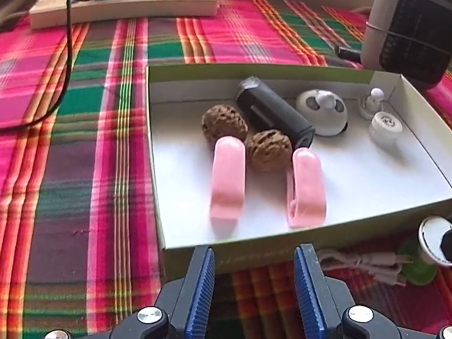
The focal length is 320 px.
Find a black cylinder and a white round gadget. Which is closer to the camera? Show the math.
Black cylinder: at (276, 112), depth ≈ 21.0 cm
White round gadget: at (322, 112), depth ≈ 23.7 cm
Compare the depths: 21.0 < 23.7
Answer: black cylinder
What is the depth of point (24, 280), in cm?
12.8
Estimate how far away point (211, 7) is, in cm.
36.8
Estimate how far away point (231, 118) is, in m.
0.197
